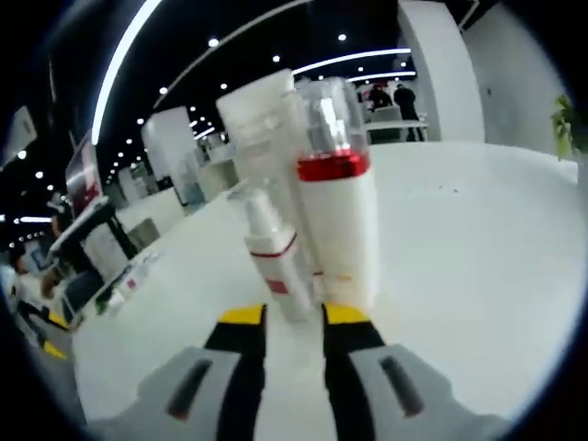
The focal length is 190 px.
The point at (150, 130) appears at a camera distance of 3.3 m.
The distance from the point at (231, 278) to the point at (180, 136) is 4.9 m.
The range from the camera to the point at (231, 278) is 0.2 m.
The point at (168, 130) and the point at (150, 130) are 0.5 m apart.
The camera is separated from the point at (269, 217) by 0.1 m.
